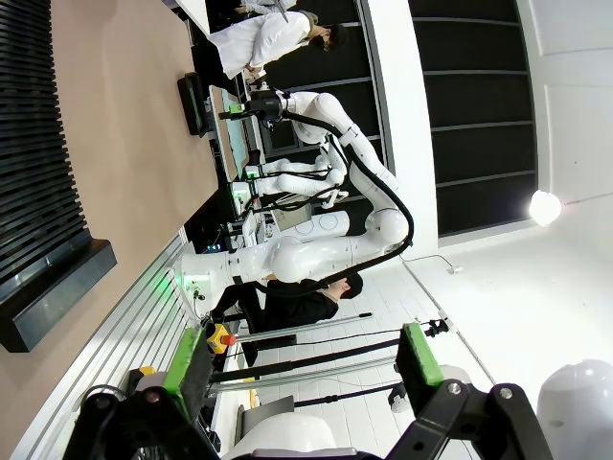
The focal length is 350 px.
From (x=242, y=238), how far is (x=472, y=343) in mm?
2834

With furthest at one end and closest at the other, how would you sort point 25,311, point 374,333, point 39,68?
1. point 374,333
2. point 39,68
3. point 25,311

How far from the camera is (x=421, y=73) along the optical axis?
452.3 cm

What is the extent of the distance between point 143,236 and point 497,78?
19.816 feet

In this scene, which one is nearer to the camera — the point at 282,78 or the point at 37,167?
the point at 37,167

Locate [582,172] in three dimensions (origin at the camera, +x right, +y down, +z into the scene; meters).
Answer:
(4.303, -0.984, 4.110)

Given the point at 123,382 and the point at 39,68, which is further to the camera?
the point at 123,382

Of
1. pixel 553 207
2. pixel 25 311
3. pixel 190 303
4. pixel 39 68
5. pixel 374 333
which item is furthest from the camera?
pixel 374 333

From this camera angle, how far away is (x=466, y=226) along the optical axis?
18.557 feet

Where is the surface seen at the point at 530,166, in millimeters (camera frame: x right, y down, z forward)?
(4073, -1255, 5315)

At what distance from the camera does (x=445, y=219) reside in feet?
18.326

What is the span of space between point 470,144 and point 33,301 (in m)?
5.938

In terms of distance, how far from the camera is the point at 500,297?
4.011m

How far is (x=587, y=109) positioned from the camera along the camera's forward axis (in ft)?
11.830

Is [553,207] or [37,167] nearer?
[37,167]

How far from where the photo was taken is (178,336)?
91.1 cm

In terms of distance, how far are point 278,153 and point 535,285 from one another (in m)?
4.232

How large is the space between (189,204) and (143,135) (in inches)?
10.01

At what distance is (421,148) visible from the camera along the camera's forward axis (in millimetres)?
4925

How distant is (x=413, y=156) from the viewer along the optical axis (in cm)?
496.7

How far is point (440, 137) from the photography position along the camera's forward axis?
200.30 inches

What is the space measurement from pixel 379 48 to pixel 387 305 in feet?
11.752

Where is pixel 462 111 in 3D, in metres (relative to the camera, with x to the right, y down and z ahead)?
(2.501, -1.980, 4.941)
